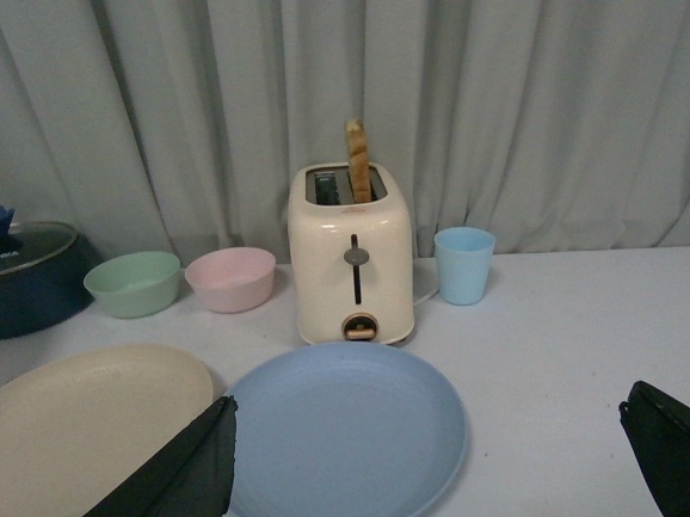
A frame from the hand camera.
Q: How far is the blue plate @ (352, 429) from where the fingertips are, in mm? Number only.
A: 357
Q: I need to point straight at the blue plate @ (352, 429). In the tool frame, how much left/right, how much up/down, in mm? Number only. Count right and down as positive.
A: [-28, 261]
